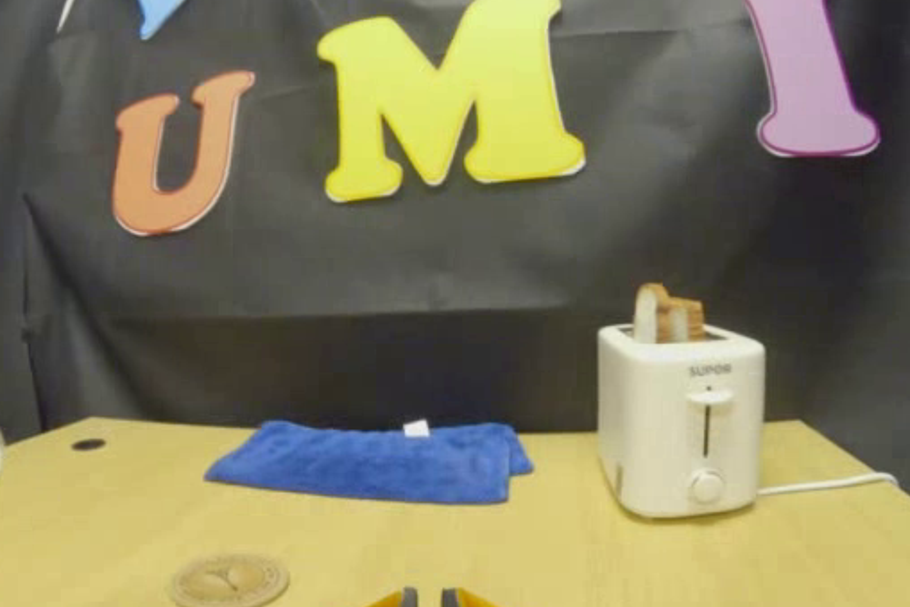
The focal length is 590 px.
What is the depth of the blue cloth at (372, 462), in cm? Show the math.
Actual span ~ 37.4 cm
Opposite edges: (215, 461), (531, 464)
Span in the image = sqrt((531 - 215)**2 + (464 - 461)**2) = 316 px
Depth = focal length * actual span / span in the image = 590 * 37.4 / 316 = 69.8 cm
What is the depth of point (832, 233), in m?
0.563
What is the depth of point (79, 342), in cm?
108.8
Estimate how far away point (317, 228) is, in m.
0.829
